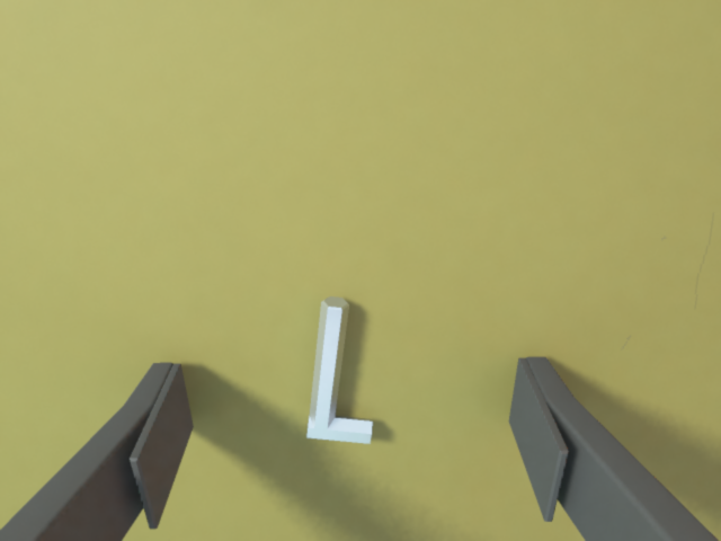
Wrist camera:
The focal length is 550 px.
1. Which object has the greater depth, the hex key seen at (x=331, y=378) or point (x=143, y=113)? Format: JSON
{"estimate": "hex key seen at (x=331, y=378)"}
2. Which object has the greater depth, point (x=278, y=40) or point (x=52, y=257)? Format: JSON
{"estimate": "point (x=52, y=257)"}
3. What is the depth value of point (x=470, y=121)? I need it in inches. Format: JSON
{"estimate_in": 4.7}
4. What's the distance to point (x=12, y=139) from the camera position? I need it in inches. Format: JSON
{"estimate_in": 4.8}
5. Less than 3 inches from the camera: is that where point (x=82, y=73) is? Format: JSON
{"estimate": false}
